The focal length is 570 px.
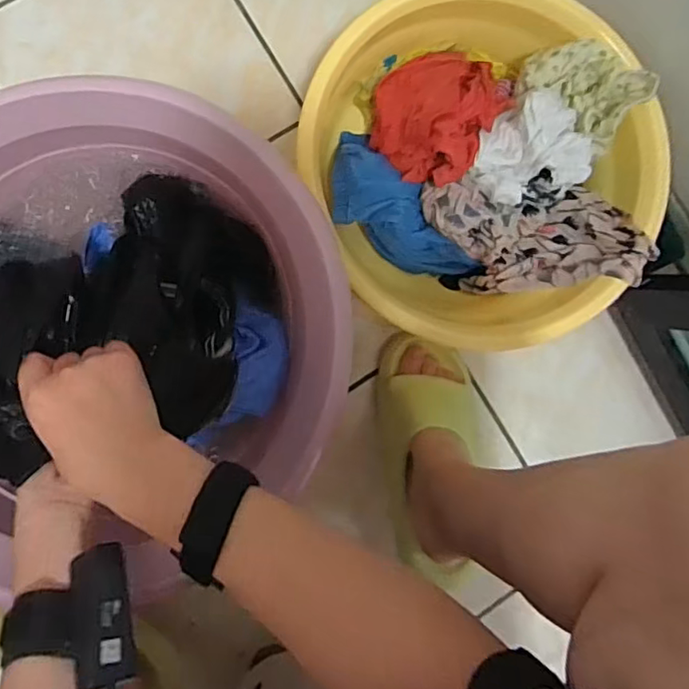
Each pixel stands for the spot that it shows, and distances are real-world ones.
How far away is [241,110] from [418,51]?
0.733 ft

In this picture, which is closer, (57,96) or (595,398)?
(57,96)

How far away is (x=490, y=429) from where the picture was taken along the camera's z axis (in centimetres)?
74.8

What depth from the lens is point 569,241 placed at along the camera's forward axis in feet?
2.14

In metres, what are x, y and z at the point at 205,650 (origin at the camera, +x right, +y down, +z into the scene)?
(-0.174, 0.355, 0.754)

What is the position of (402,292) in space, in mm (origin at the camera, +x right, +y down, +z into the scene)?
(69, -72, 732)

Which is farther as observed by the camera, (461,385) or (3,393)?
(461,385)

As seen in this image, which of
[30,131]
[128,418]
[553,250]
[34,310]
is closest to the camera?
[128,418]

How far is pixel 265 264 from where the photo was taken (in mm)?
588

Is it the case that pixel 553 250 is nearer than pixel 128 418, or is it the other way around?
pixel 128 418

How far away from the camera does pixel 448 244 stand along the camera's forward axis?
647 mm

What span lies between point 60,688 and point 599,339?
2.260 ft

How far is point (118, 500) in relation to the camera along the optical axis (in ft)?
1.13

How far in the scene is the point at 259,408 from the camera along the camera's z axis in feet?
1.78

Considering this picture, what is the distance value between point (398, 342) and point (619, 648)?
46.9 centimetres

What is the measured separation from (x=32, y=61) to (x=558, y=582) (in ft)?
2.28

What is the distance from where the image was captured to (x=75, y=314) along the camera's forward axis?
1.440 ft

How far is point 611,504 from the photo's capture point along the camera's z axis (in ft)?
0.94

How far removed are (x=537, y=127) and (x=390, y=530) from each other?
18.04 inches

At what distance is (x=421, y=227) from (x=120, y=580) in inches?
17.53

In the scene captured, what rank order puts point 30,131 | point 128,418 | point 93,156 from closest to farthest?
point 128,418, point 30,131, point 93,156

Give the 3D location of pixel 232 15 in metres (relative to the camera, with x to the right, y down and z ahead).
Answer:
(-0.138, -0.411, 0.633)

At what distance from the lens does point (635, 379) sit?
806 millimetres
